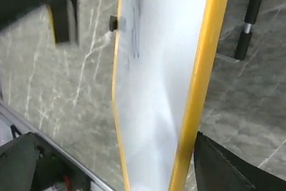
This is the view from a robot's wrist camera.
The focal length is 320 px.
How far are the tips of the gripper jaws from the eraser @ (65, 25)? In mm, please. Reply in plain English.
It's 105 mm.

